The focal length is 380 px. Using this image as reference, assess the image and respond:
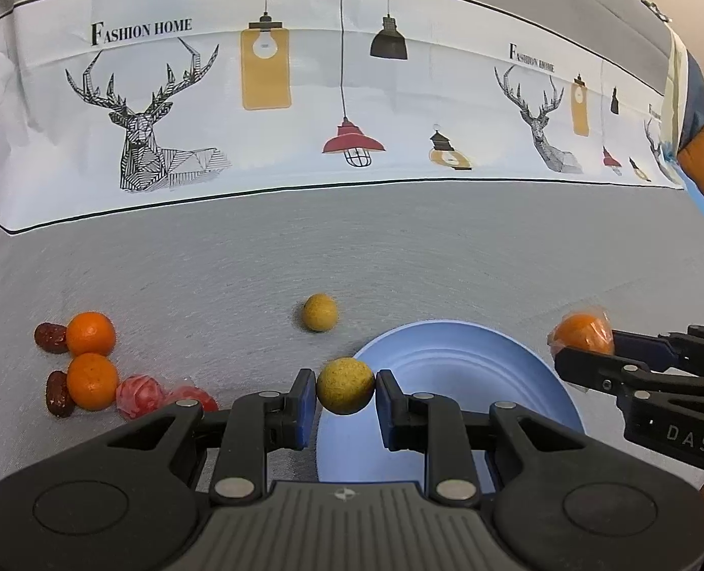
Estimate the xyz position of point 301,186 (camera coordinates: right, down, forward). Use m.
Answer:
(-0.054, -0.107, 0.393)

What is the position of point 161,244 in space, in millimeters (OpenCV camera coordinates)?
(-171, -37, 306)

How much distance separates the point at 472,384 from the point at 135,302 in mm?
270

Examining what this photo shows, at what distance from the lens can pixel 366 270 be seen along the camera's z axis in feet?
1.09

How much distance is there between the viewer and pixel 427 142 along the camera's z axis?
489 mm

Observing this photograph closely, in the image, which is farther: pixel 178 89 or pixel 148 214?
pixel 178 89

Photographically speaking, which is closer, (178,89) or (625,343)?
(625,343)

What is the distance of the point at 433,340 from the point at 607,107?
78.1cm

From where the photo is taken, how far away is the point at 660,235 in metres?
0.53

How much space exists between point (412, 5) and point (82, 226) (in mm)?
504

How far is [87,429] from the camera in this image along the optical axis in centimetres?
19.2

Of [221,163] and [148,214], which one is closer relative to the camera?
[148,214]

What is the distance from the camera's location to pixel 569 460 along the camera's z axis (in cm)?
6.2

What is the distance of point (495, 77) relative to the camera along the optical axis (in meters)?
0.52

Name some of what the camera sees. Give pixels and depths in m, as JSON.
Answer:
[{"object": "blue plate", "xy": [460, 354], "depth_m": 0.278}, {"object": "yellow ball", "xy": [345, 386], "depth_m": 0.142}]

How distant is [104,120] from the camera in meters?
0.34

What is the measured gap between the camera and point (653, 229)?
0.53 metres

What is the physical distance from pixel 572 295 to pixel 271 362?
1.065ft
